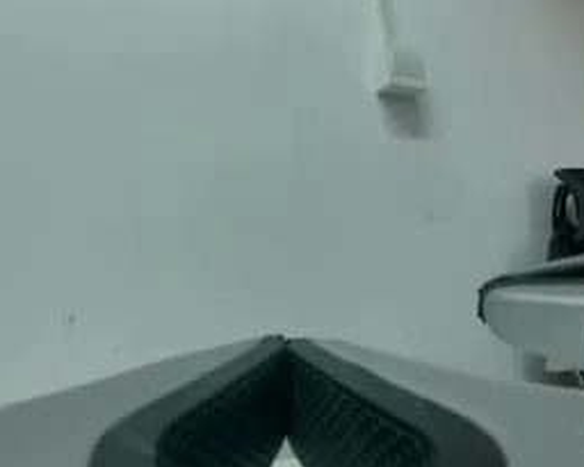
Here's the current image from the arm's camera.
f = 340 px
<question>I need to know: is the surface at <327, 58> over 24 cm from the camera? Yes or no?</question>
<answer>Yes.</answer>
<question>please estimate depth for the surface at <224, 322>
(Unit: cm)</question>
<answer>45 cm.</answer>
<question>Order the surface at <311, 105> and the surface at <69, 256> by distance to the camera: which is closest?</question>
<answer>The surface at <69, 256>.</answer>
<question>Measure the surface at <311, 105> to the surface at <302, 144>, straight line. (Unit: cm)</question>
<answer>7 cm.</answer>
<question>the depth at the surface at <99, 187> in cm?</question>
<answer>39 cm.</answer>
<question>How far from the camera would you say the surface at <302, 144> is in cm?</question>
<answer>49 cm.</answer>
